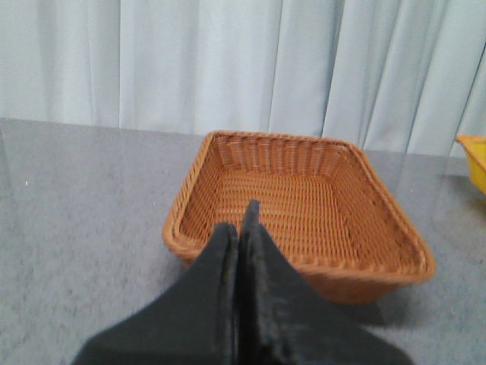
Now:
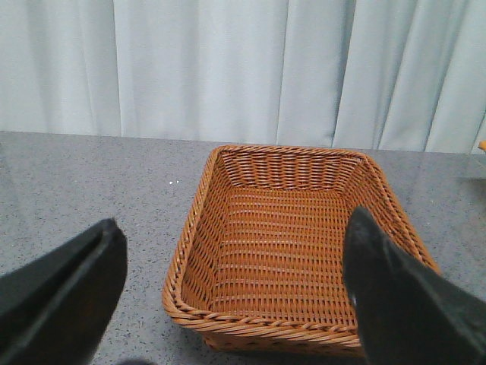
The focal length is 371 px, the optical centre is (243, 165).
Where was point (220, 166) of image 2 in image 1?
[214, 147]
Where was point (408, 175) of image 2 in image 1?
[390, 169]
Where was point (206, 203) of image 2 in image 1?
[201, 172]
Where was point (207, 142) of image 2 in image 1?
[202, 136]
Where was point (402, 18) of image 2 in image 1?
[385, 25]
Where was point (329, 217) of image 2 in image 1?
[316, 197]
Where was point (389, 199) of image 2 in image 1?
[372, 177]
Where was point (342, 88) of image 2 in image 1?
[331, 88]
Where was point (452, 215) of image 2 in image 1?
[430, 201]
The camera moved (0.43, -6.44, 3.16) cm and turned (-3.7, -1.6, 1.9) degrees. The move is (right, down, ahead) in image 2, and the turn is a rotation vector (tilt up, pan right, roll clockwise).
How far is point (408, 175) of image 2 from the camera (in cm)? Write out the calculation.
In image 1: (390, 169)
Lens distortion: small
Corrected for the turn = (390, 169) rotated by (3.7, 1.6, -1.9) degrees = (402, 140)
Disparity in y = 140 - 175 = -35 px
Pixels from centre = 140 - 165 = -25 px
Depth = (focal length * move down - pixels from centre * move ahead) / disparity = (371 * (-6.44) - (-25) * 3.16) / (-35) = (-2389.24 - (-79)) / (-35) = -2310.24 / (-35) = 66.0 cm
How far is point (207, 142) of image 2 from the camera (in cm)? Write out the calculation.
In image 1: (202, 136)
Lens distortion: small
Corrected for the turn = (202, 136) rotated by (3.7, 1.6, -1.9) degrees = (211, 113)
Disparity in y = 113 - 142 = -29 px
Pixels from centre = 113 - 165 = -52 px
Depth = (focal length * move down - pixels from centre * move ahead) / disparity = (371 * (-6.44) - (-52) * 3.16) / (-29) = (-2389.24 - (-164.32)) / (-29) = -2224.92 / (-29) = 76.7 cm
